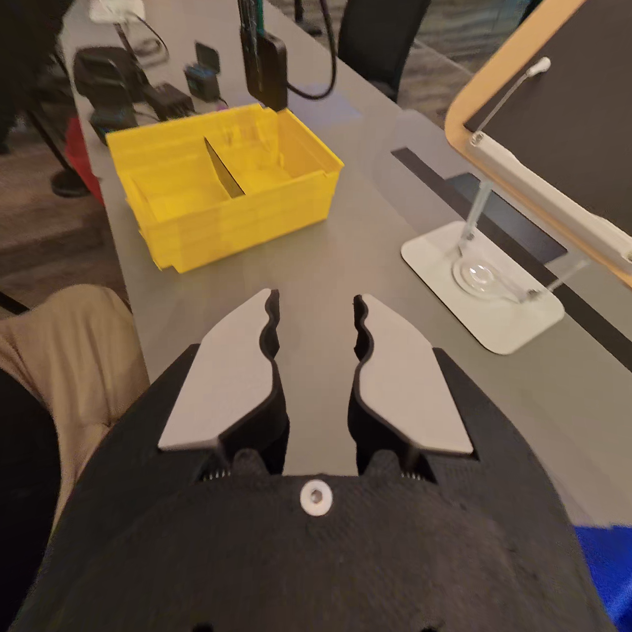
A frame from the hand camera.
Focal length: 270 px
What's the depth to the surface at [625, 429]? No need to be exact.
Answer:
Close to 33 centimeters.
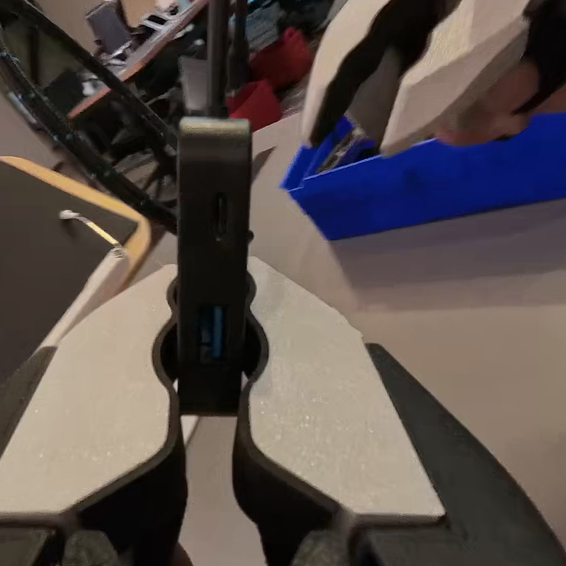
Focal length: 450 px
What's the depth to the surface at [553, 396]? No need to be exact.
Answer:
Close to 34 centimeters.
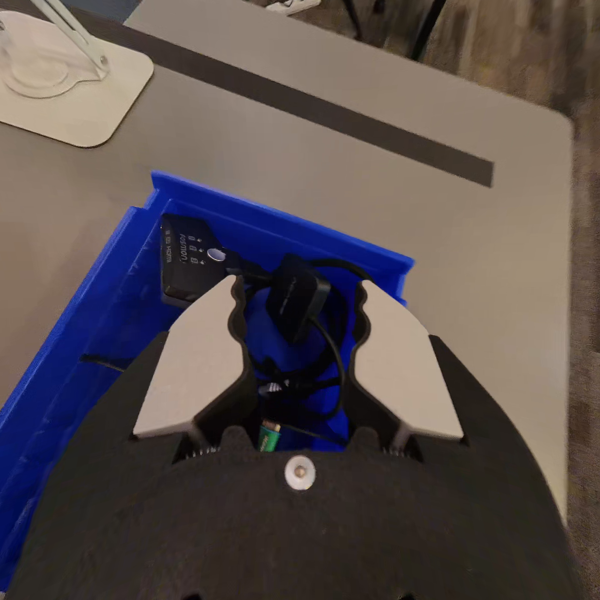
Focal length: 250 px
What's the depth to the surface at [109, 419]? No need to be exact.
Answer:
Close to 6 centimeters.
